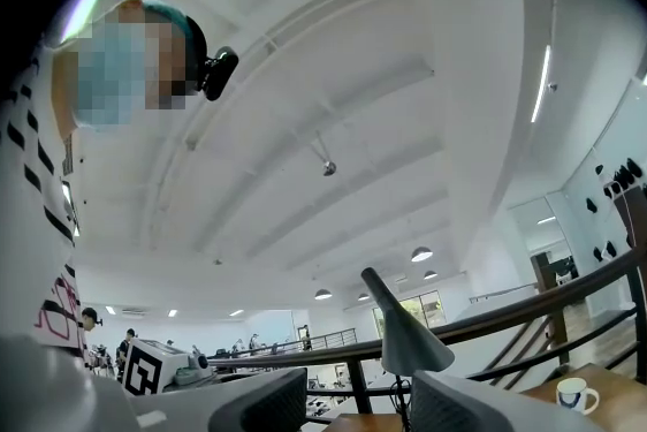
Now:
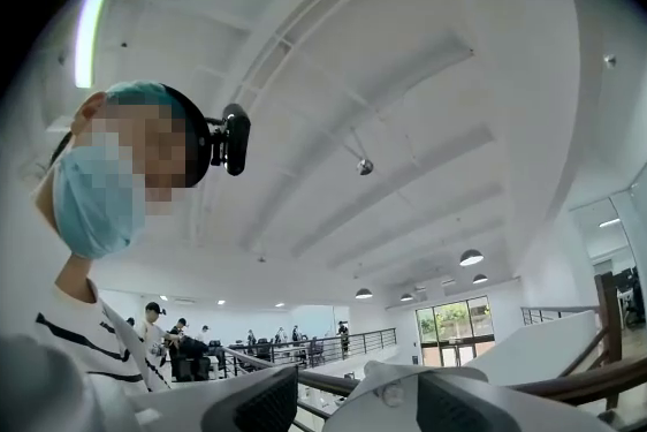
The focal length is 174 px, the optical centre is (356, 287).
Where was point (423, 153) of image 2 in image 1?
[379, 160]
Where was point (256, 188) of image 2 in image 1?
[216, 186]
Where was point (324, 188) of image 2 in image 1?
[285, 189]
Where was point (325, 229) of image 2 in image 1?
[283, 230]
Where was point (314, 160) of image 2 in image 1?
[278, 161]
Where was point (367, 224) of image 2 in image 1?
[325, 225]
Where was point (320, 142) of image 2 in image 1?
[286, 143]
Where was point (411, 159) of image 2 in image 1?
[369, 165]
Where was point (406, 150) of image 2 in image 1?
[365, 156]
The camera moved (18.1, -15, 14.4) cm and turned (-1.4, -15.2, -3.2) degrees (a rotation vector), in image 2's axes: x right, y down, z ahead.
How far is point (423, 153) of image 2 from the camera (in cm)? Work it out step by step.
Same point in image 1: (379, 160)
Lens distortion: too large to triangulate
Estimated depth ≈ 267.7 cm
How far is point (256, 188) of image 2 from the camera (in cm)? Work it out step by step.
Same point in image 1: (216, 186)
Lens distortion: too large to triangulate
Estimated depth ≈ 295.2 cm
